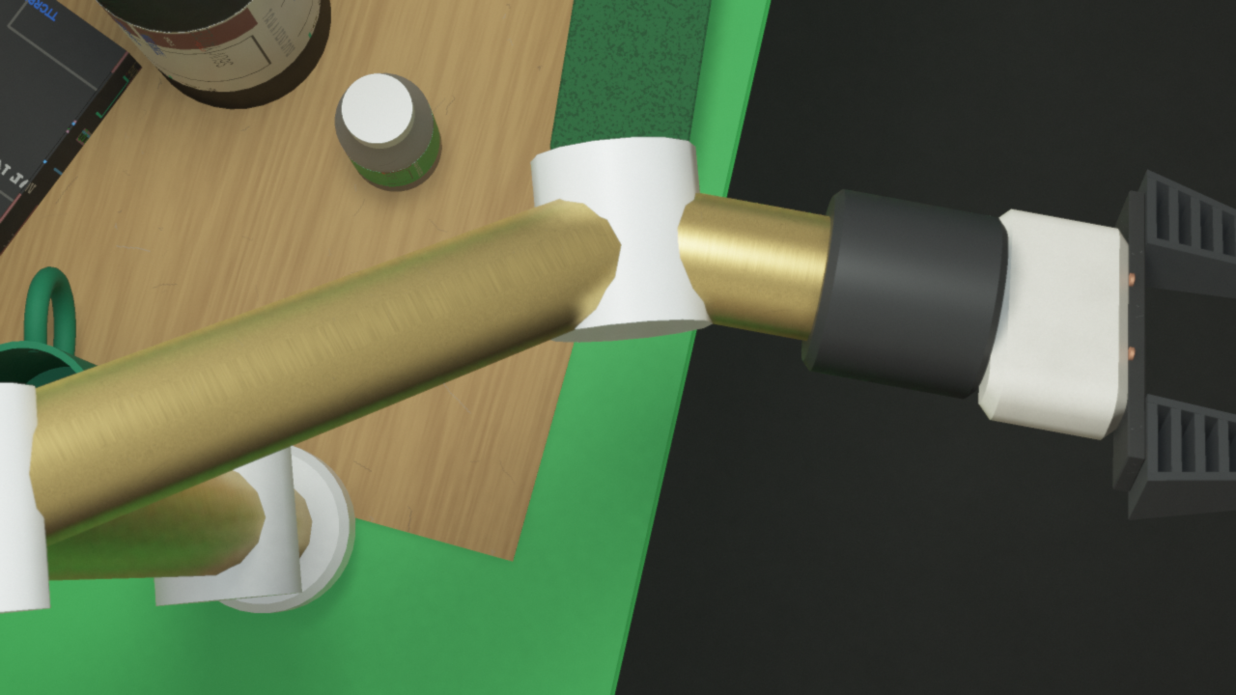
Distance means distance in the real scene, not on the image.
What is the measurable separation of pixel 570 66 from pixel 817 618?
0.874 m

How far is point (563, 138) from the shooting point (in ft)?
3.488

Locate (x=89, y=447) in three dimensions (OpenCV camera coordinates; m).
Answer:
(-0.150, 0.028, 0.677)

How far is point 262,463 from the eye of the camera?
0.928 m

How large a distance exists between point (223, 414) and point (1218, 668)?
1306 millimetres

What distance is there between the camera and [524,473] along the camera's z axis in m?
1.086

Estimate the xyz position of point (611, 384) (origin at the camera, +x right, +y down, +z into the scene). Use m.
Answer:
(-0.003, 0.017, 1.093)

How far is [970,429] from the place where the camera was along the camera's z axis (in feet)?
6.129

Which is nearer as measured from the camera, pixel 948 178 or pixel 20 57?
pixel 20 57

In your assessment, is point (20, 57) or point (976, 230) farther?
point (20, 57)

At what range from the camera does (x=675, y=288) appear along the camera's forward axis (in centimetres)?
80.7

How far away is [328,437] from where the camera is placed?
1088mm

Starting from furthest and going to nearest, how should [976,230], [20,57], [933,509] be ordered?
[933,509] > [20,57] > [976,230]

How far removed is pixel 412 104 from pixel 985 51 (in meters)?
0.966

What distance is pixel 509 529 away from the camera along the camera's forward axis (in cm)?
108.4

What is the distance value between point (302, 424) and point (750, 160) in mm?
1192

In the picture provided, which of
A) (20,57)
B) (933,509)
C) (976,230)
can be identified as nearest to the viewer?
(976,230)

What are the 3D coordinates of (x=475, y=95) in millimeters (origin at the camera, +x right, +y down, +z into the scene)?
(-66, -117, 1104)

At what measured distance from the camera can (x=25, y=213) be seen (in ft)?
3.574

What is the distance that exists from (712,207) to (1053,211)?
1113 millimetres

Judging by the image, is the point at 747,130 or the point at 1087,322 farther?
the point at 747,130

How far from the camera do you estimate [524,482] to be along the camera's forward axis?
1086 mm

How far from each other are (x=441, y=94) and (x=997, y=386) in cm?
39.1
